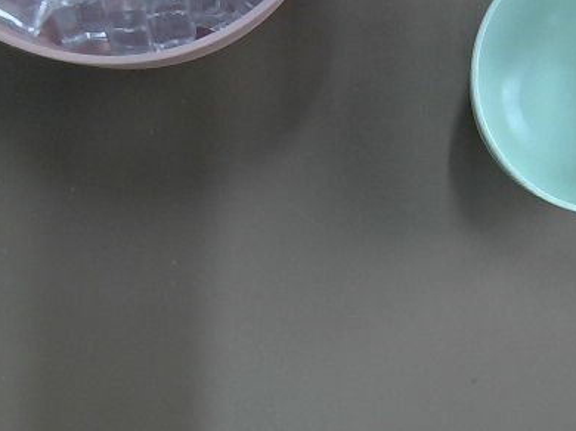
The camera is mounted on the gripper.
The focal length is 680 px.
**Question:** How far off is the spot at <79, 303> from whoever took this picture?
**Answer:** 37.8 centimeters

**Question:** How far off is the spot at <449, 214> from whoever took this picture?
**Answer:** 37.7 centimeters

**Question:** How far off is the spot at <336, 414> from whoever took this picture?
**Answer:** 37.4 centimeters

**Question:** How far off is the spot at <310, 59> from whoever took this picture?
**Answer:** 38.1 centimeters

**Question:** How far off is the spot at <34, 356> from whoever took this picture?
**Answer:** 37.8 centimeters

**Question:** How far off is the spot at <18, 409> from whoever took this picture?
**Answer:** 37.7 centimeters

